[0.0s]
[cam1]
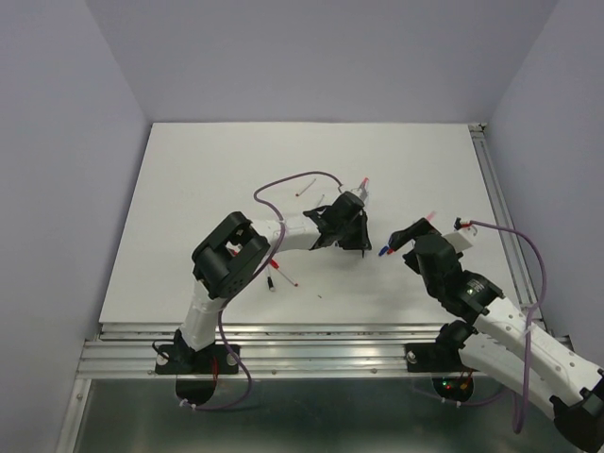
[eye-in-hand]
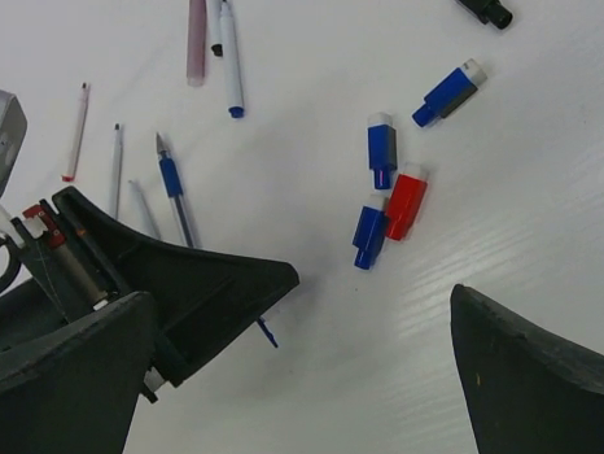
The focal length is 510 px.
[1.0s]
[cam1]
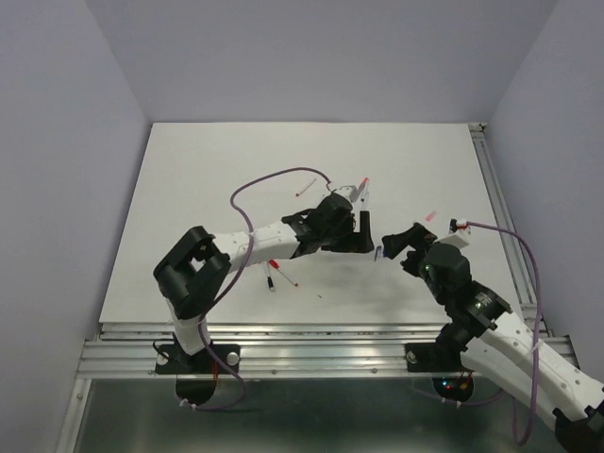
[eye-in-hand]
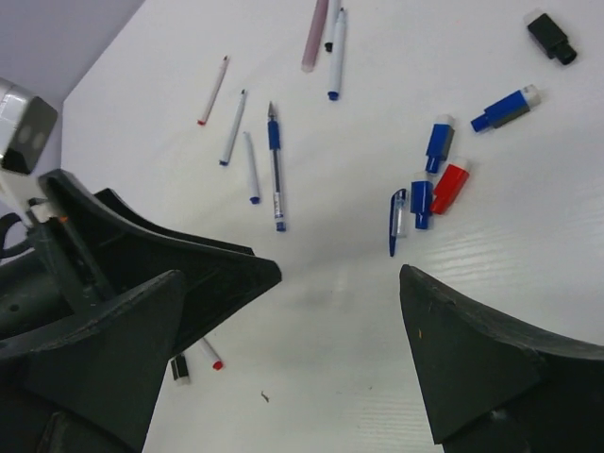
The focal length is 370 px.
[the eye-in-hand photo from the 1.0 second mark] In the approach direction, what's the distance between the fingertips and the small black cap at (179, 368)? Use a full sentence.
The forward distance from the fingertips along the gripper's axis to the small black cap at (179, 368) is 0.069m.

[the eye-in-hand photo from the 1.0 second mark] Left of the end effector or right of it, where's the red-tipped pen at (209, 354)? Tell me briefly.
The red-tipped pen at (209, 354) lies to the gripper's left.

